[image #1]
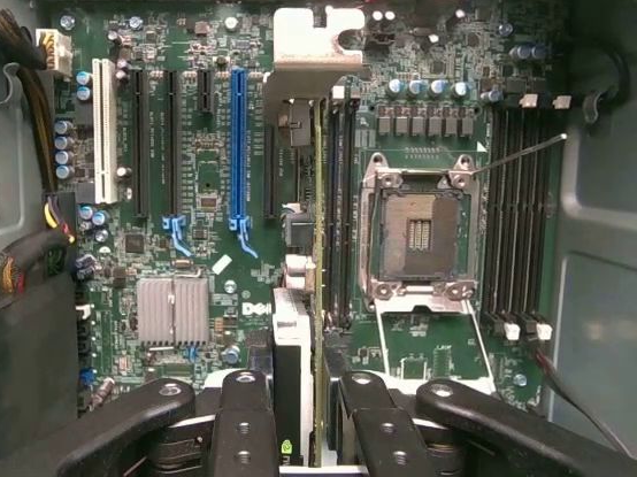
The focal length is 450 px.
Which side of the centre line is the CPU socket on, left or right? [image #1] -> right
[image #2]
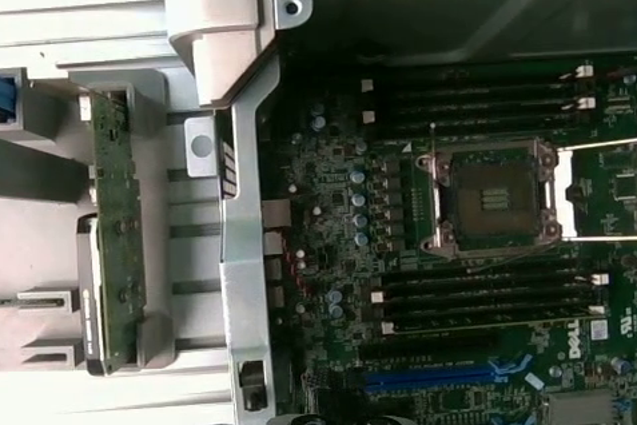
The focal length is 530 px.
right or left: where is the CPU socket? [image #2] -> right
